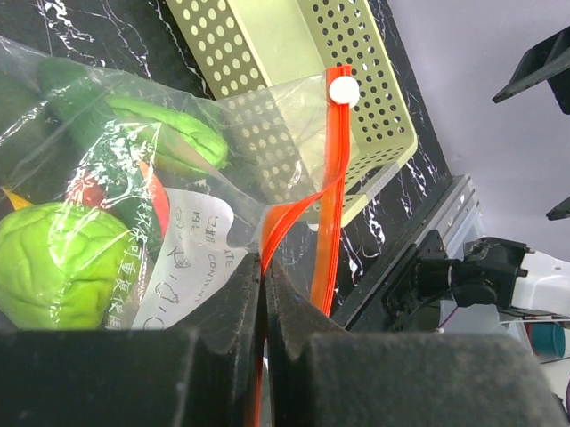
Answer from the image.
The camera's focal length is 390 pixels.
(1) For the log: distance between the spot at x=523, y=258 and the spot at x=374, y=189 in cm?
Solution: 23.9 centimeters
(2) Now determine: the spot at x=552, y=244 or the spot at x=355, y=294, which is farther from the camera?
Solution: the spot at x=552, y=244
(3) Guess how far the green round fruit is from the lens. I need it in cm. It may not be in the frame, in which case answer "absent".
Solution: 17.4 centimeters
